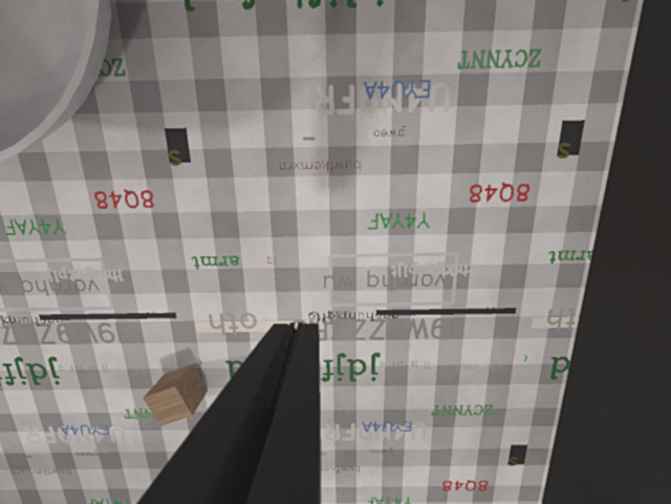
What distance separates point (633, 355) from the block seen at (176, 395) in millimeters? I'd say 1747mm.
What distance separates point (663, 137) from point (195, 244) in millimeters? I'd say 1540mm.
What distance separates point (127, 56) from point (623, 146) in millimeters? I'd say 1447mm.
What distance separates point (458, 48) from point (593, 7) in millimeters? I'd say 65mm.
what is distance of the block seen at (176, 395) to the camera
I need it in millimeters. Somewhere near 169mm.
